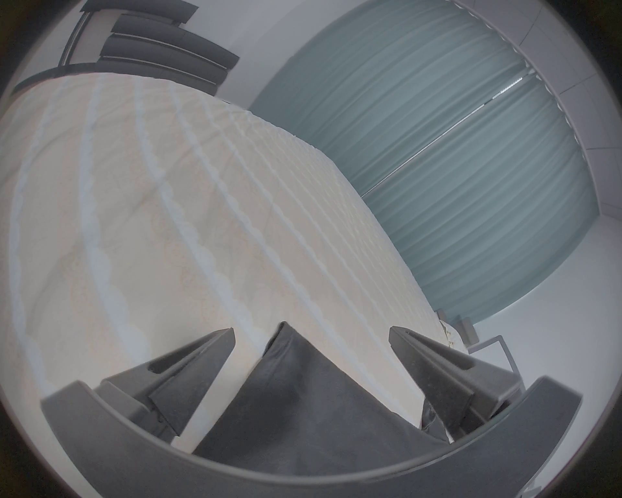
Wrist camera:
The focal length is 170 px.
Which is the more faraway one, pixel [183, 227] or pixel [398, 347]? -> pixel [183, 227]
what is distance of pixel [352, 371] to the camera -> roughly 0.188 m
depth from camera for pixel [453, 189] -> roughly 1.027 m
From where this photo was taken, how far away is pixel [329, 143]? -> roughly 1.339 m
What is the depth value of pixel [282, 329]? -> roughly 0.152 m
